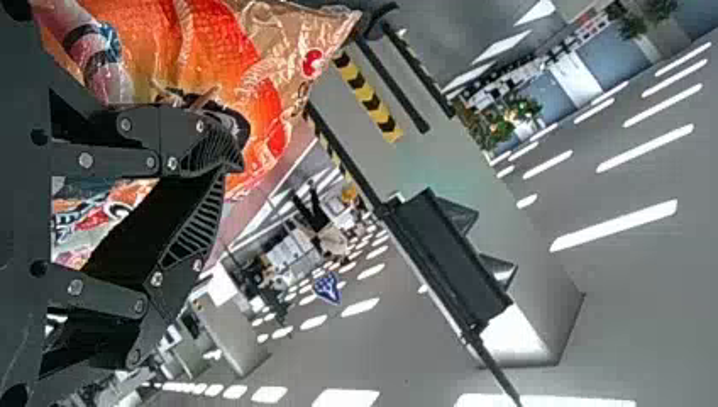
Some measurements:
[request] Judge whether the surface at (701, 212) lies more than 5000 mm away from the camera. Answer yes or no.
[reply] No.
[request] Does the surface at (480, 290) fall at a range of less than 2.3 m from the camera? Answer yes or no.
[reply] Yes.
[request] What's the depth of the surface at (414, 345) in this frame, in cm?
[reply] The camera is 433.0 cm from the surface at (414, 345).
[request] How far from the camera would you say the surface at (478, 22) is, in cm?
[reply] Around 442.3 cm.
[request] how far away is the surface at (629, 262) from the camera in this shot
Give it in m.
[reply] The depth is 2.985 m.
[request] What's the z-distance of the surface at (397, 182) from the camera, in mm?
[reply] Somewhere near 2755 mm.
